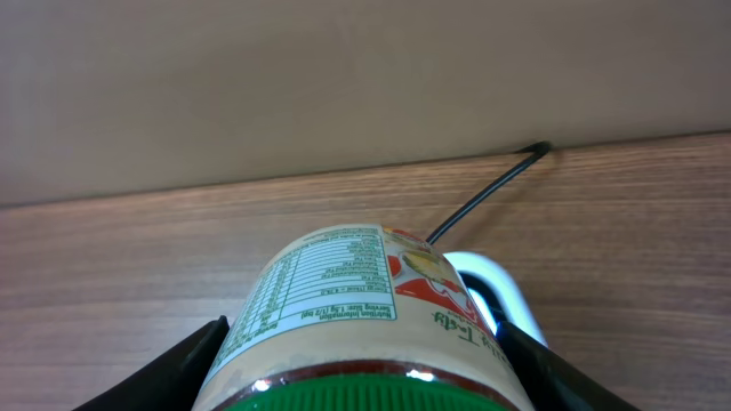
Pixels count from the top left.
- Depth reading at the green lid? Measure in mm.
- 56 millimeters
